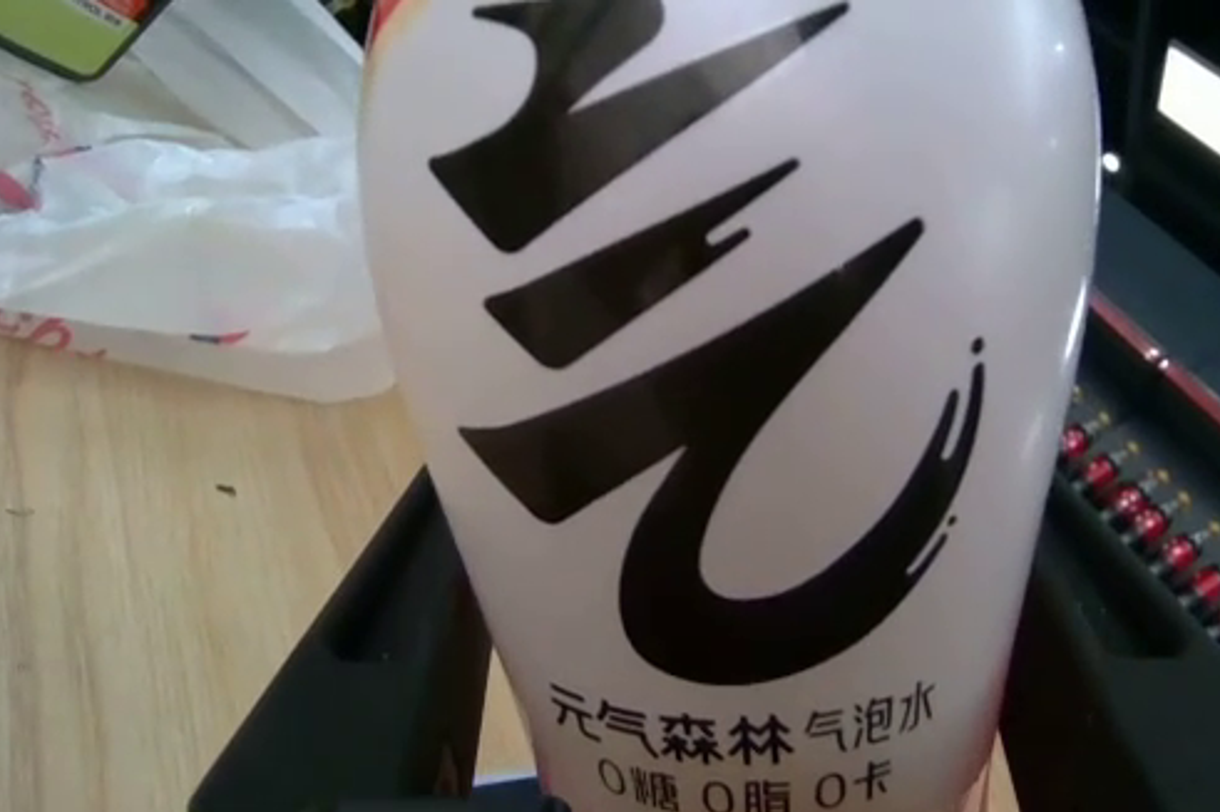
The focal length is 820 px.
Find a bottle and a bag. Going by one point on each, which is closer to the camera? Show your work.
Bottle: at (729, 209), depth ~ 5.8 cm
Bag: at (209, 257), depth ~ 20.8 cm
Comparison: 5.8 < 20.8
Closer to the camera: bottle
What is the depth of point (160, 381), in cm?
23.1
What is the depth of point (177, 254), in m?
0.200
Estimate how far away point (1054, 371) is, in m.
0.069
